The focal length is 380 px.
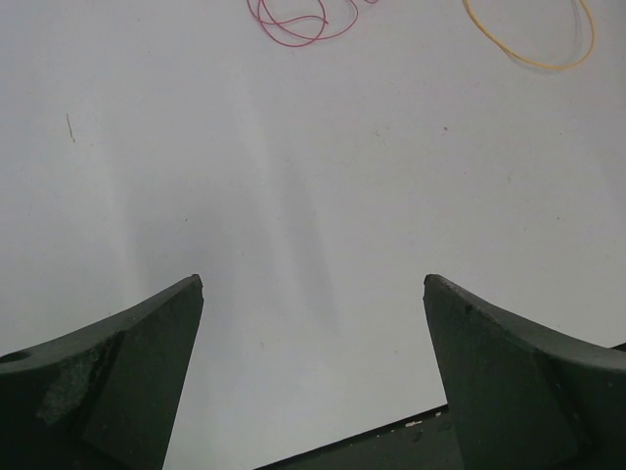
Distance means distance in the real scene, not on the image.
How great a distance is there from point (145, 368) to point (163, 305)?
0.062 ft

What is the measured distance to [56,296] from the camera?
30.4 centimetres

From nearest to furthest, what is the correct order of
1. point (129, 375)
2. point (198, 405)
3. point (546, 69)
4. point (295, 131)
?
1. point (129, 375)
2. point (198, 405)
3. point (295, 131)
4. point (546, 69)

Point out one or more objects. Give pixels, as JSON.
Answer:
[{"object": "loose cables", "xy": [294, 24]}]

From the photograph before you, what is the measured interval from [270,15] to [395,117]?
0.500 feet

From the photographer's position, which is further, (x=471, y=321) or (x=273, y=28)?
(x=273, y=28)

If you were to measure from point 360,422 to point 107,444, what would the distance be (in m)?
0.285

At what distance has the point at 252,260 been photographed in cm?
33.0

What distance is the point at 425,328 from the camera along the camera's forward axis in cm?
34.7

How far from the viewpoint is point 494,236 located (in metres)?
0.367

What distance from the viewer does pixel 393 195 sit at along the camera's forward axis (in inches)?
14.00

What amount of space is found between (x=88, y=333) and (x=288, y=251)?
247mm

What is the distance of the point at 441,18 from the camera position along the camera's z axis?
38.4 cm

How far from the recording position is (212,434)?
31.1 centimetres

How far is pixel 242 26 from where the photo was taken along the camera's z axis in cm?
35.2

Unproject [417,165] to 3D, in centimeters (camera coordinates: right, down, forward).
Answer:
(9.6, -6.8, 36.2)

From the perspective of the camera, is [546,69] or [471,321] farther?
[546,69]

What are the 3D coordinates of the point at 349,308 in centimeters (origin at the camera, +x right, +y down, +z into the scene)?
(3.0, 6.3, 33.8)
